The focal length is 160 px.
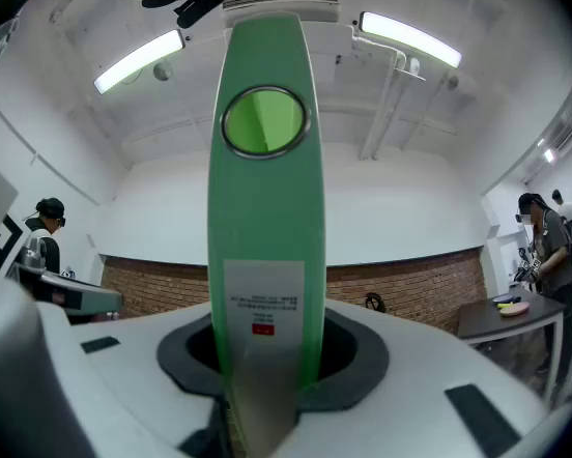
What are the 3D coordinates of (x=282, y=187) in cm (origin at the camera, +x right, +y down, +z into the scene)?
(-0.1, -1.7, 6.3)

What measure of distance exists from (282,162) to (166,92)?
2.311 m

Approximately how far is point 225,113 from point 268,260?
0.072 metres

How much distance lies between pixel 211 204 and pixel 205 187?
1.957 metres

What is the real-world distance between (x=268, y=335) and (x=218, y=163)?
8.2 cm

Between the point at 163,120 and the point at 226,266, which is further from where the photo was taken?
the point at 163,120

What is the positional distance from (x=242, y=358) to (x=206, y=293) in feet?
5.346

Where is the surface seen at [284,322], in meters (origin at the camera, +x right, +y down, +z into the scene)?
(0.000, 0.042, 0.064)

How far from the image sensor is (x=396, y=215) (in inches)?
60.06

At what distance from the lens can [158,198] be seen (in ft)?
5.528

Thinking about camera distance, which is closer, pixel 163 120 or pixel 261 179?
pixel 261 179

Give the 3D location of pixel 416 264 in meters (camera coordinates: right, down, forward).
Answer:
(1.428, 0.403, 1.442)

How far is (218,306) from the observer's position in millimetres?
65

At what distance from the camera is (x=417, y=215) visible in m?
1.513

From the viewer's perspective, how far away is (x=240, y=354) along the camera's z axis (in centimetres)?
6.4

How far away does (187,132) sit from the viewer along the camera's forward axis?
5.401 ft

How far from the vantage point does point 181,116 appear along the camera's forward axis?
145.3 centimetres

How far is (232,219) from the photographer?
0.208ft

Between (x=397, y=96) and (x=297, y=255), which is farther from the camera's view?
(x=397, y=96)

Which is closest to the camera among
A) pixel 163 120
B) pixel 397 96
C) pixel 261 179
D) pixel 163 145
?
pixel 261 179

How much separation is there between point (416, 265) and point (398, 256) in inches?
14.20

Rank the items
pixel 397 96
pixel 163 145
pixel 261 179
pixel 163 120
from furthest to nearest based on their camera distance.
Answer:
1. pixel 163 145
2. pixel 163 120
3. pixel 397 96
4. pixel 261 179

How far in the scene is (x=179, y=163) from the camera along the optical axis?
189.7cm
